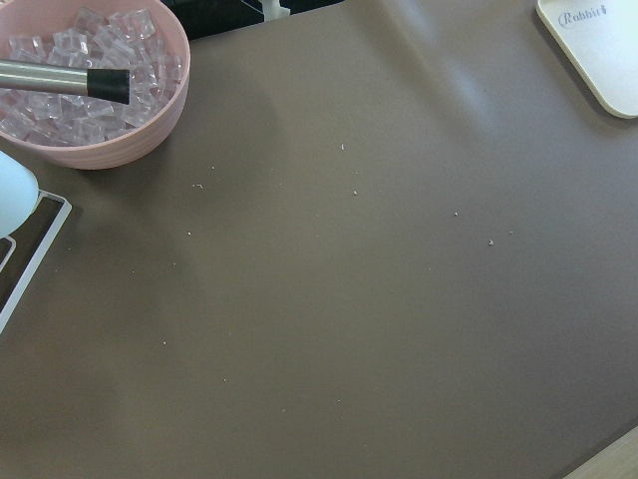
Input: Camera-to-point [189, 24] range, in inches? A rough figure will do.
Output: around 22 inches
Input: Report the depth value at point [66, 216]. (Unit: inches) A rough figure will do.
Output: around 18 inches
Input: camera to point [577, 266] distance pls
(Unit: inches) A rough figure will do.
Output: around 20 inches
Input: Distance from point [577, 266] to point [189, 24], in inches? A rough figure will do.
Output: around 21 inches
Input: What depth does the camera see point [462, 240] at, in inches? A rough figure will do.
Output: around 20 inches
